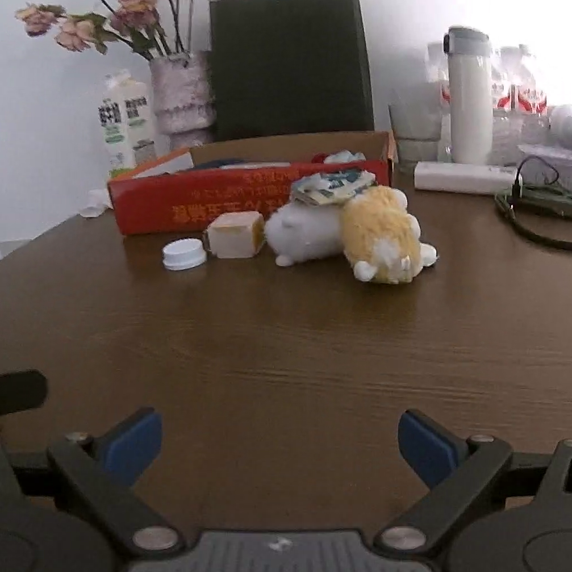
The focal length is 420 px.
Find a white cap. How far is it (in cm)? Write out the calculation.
Position in the image: (183, 254)
Opposite edges: (163, 258), (204, 249)
Size in the image = sqrt((204 - 163)^2 + (258 - 249)^2) = 42 px
True size: about 4.0 cm
Depth = focal length * true size / size in the image = 420 * 4.0 / 42 = 40.0 cm
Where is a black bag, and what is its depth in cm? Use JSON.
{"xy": [287, 51], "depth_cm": 57.6}
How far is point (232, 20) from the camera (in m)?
0.57
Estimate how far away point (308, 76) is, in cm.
58.5
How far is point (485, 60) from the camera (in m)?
0.46
